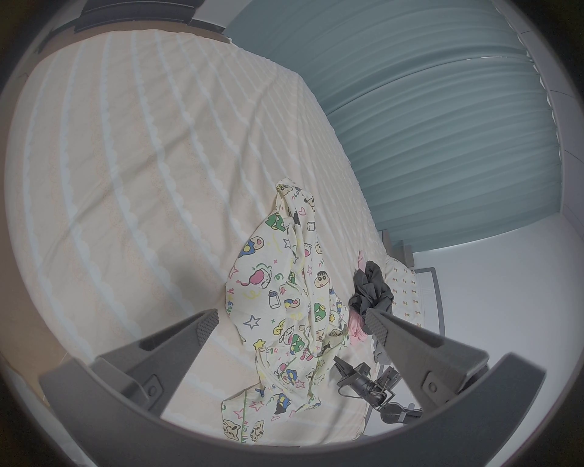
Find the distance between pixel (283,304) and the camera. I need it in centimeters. About 27.2 cm.
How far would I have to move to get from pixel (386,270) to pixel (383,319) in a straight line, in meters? About 1.324 m.
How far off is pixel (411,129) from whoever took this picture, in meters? About 0.922 m.
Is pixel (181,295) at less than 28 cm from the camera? Yes.
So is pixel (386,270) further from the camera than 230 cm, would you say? No.
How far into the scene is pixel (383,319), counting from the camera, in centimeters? About 7.4 cm.
